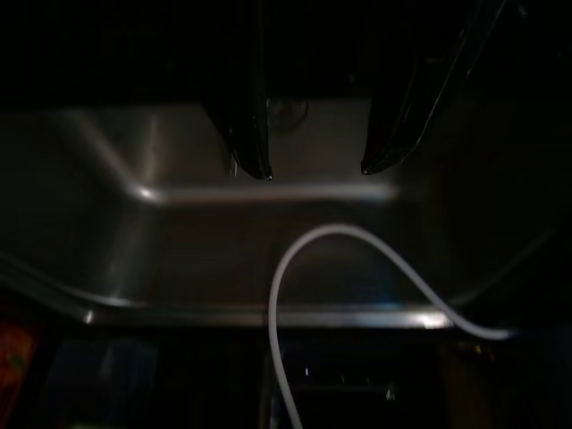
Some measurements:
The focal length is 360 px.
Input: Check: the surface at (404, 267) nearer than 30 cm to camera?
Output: no
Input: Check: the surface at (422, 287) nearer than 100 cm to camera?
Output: yes
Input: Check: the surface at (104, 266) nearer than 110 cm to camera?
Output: yes
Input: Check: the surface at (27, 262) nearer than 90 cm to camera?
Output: yes
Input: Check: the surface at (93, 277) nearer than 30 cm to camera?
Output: no
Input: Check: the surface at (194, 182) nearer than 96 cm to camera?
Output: yes
